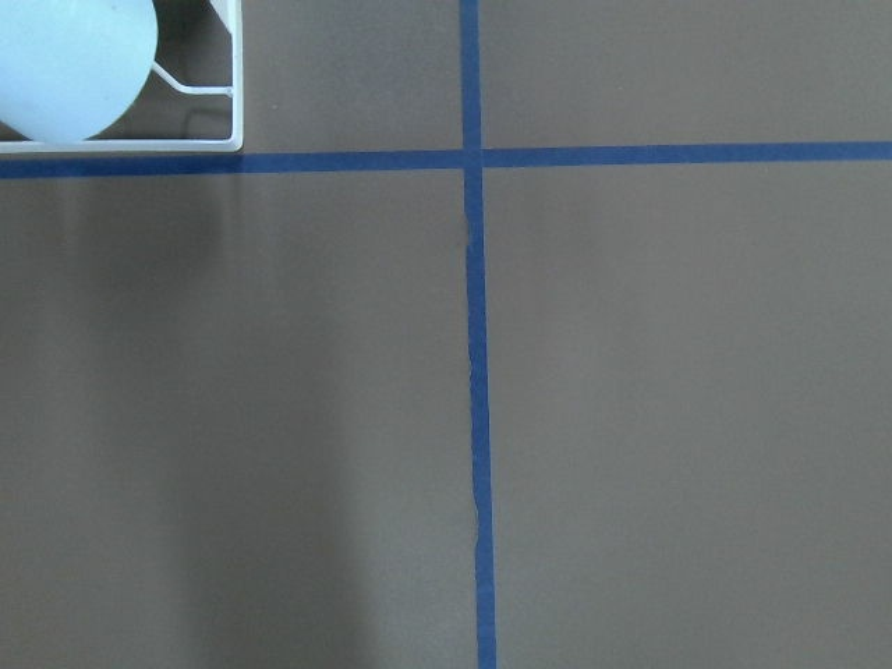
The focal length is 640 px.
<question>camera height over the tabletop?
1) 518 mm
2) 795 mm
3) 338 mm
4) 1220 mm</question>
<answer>3) 338 mm</answer>
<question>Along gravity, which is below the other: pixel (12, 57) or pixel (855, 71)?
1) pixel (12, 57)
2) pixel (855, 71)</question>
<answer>2) pixel (855, 71)</answer>
